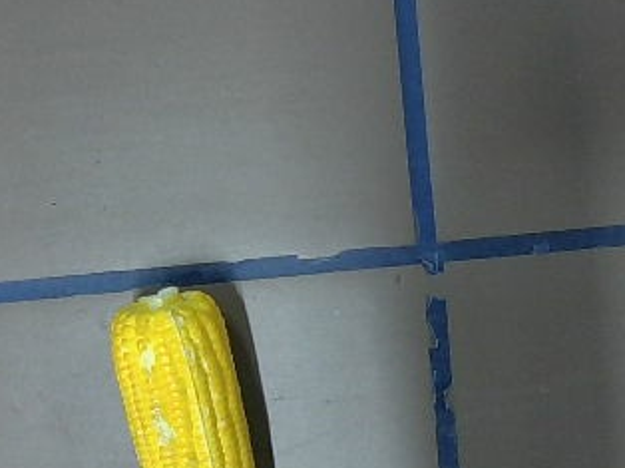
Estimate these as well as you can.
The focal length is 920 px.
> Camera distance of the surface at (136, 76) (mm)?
435 mm
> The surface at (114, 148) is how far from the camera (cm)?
44.1 cm
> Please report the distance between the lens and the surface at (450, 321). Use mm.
442 mm
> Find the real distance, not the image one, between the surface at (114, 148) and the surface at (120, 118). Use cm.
1.4 cm
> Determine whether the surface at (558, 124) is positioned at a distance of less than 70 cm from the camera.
Yes
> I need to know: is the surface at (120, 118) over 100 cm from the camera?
No
